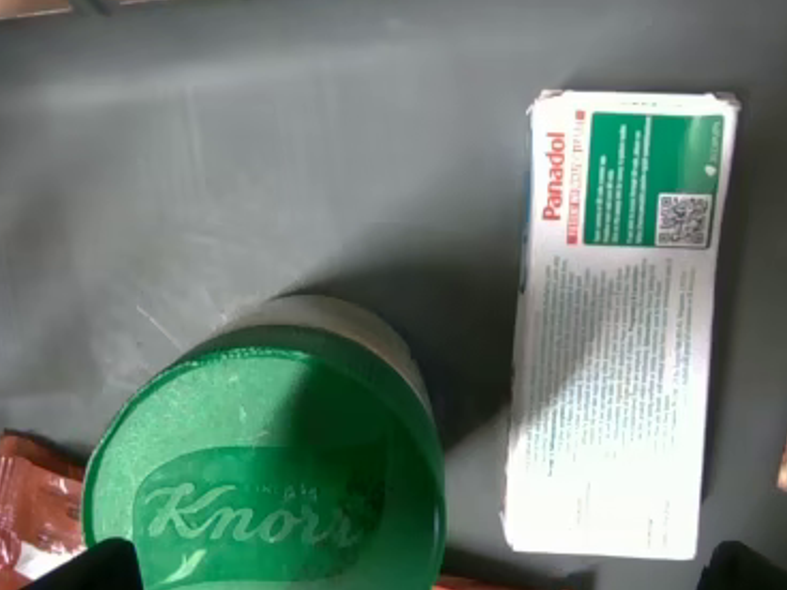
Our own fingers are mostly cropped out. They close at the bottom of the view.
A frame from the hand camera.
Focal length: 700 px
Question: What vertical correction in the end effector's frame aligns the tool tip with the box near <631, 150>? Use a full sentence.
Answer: For the arm to point straight at the box near <631, 150>, its up/down shift in the gripper frame is 3.7 cm up.

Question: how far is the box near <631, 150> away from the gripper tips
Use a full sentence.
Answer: Distance from the claw tips to the box near <631, 150> is estimated at 12.7 cm.

